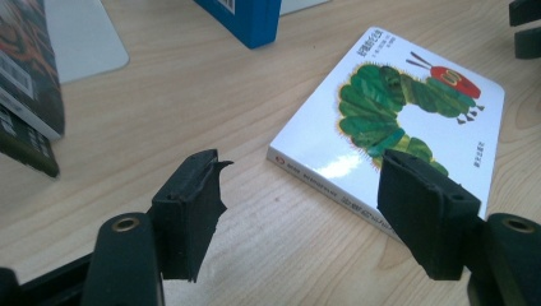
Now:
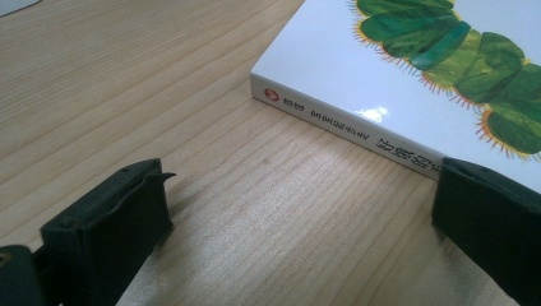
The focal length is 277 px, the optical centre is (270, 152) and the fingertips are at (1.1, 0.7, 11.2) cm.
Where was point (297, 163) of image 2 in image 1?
[294, 203]
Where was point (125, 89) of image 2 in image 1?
[186, 140]
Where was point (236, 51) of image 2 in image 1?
[260, 122]
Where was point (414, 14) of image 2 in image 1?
[372, 119]
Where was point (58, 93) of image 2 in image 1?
[139, 137]
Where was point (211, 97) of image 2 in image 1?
[242, 153]
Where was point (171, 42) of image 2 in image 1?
[217, 109]
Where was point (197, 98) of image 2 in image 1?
[233, 152]
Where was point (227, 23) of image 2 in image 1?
[255, 101]
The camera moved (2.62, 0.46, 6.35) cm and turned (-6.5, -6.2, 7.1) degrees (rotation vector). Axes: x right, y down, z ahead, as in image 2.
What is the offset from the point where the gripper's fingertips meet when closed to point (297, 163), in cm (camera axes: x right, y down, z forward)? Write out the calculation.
Same point in image 1: (294, 203)
Lens distortion: small
Without the rotation = (294, 203) rotated by (6.5, 6.2, -7.1) degrees = (328, 166)
Parallax in x = 328 - 297 = 31 px
Pixels from centre = 328 - 270 = 58 px
Depth = (focal length × move right - pixels from centre × move ahead) / parallax = (277 × 2.62 - 58 × 6.35) / 31 = (725.74 - 368.3) / 31 = 357.44 / 31 = 11.5 cm
Right of the camera = (x - centre x) × depth / focal length = (297 - 270) × 11.5 / 277 = 1.1 cm
Down from the camera = (y - centre y) × depth / focal length = (163 - 152) × 11.5 / 277 = 0.5 cm
From the fingertips = (right, down, depth) - fingertips = (1.1, 0.5, 11.5) - (1.1, 0.7, 11.2) = (0.0, -0.2, 0.3) cm
Would the fingertips close on that exact spot? yes
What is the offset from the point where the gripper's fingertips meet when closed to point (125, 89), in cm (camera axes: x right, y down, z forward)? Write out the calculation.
Same point in image 1: (186, 140)
Lens distortion: small
Without the rotation = (186, 140) rotated by (6.5, 6.2, -7.1) degrees = (214, 118)
Parallax in x = 214 - 125 = 89 px
Pixels from centre = 214 - 270 = -56 px
Depth = (focal length × move right - pixels from centre × move ahead) / parallax = (277 × 2.62 - (-56) × 6.35) / 89 = (725.74 - (-355.6)) / 89 = 1081.34 / 89 = 12.1 cm
Right of the camera = (x - centre x) × depth / focal length = (125 - 270) × 12.1 / 277 = -6.3 cm
Down from the camera = (y - centre y) × depth / focal length = (89 - 152) × 12.1 / 277 = -2.8 cm
From the fingertips = (right, down, depth) - fingertips = (-6.3, -2.8, 12.1) - (1.1, 0.7, 11.2) = (-7.4, -3.5, 0.9) cm
Would the fingertips close on that exact spot? no
